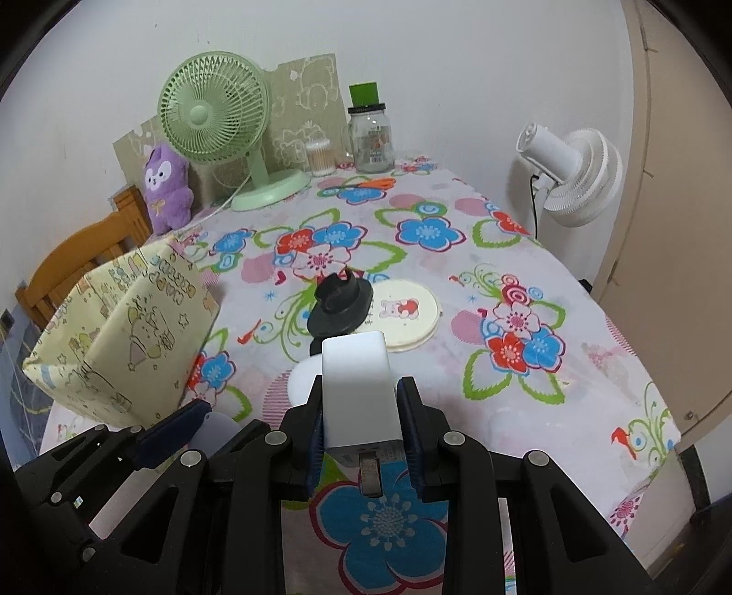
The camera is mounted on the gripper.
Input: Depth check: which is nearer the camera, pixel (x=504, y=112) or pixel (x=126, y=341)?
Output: Pixel (x=126, y=341).
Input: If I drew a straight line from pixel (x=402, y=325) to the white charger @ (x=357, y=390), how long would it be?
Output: About 12 cm.
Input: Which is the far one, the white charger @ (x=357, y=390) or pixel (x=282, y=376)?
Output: Pixel (x=282, y=376).
